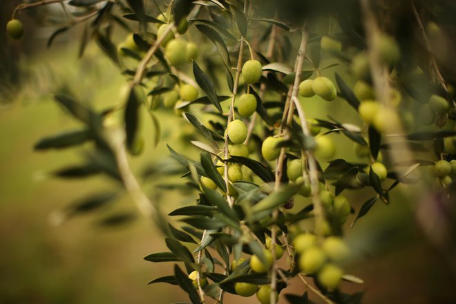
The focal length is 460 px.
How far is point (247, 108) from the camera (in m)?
0.408
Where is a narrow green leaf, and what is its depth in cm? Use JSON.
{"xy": [206, 86], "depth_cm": 42.8}
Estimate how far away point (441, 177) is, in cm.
42.1
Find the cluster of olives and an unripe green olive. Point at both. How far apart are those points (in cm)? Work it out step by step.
Cluster of olives: pixel (321, 258), depth ~ 29.8 cm
Unripe green olive: pixel (388, 50), depth ~ 30.3 cm
Offset across the image ~ 14.5 cm
Depth offset = 30.3 - 29.8 = 0.5 cm
Straight-line distance = sqrt(offset across the image**2 + depth offset**2) = sqrt(14.5**2 + 0.5**2) = 14.5 cm
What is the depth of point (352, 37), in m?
0.404
